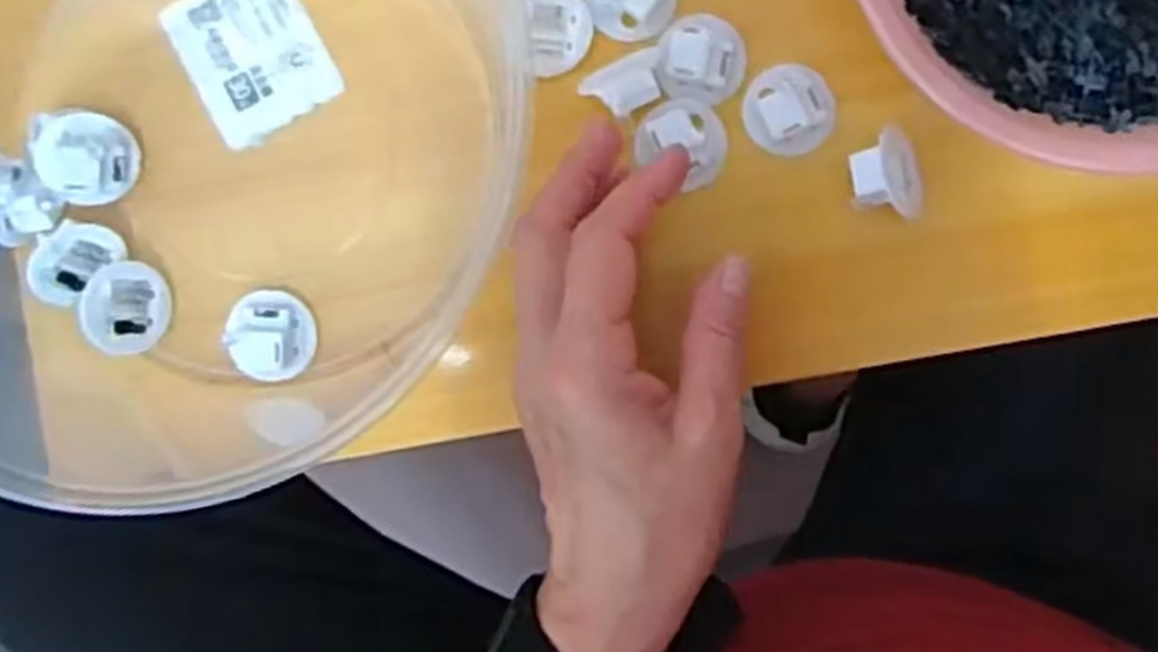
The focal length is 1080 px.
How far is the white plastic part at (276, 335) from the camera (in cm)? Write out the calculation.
Edges: (223, 335), (317, 335)
Actual span ~ 3.4 cm
Span in the image = 317 - 223 = 94 px
Depth = focal length * actual span / span in the image = 1080 * 3.4 / 94 = 39.1 cm
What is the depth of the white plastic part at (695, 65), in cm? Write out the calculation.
Edges: (704, 13), (704, 103)
Actual span ~ 3.2 cm
Span in the image = 103 - 13 = 90 px
Depth = focal length * actual span / span in the image = 1080 * 3.2 / 90 = 38.4 cm
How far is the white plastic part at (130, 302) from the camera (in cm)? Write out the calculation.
Edges: (75, 308), (172, 308)
Actual span ~ 3.5 cm
Span in the image = 172 - 75 = 97 px
Depth = focal length * actual span / span in the image = 1080 * 3.5 / 97 = 39.0 cm
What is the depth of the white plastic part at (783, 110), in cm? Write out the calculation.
Edges: (741, 110), (836, 110)
Actual span ~ 3.4 cm
Span in the image = 836 - 741 = 95 px
Depth = focal length * actual span / span in the image = 1080 * 3.4 / 95 = 38.7 cm
